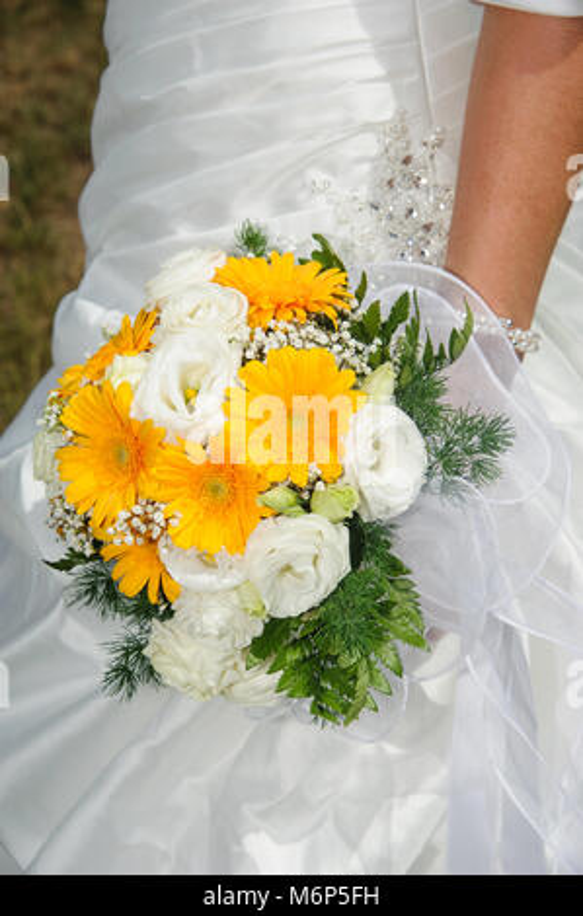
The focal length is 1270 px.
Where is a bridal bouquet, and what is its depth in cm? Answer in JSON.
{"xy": [258, 476], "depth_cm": 69.9}
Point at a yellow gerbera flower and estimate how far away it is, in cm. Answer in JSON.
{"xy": [106, 453], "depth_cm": 71.7}
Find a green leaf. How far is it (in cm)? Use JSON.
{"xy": [461, 336], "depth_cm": 78.3}
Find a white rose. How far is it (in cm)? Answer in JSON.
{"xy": [385, 460], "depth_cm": 71.0}
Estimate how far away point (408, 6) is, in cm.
98.2
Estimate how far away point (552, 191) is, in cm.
87.0
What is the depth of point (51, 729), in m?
0.952
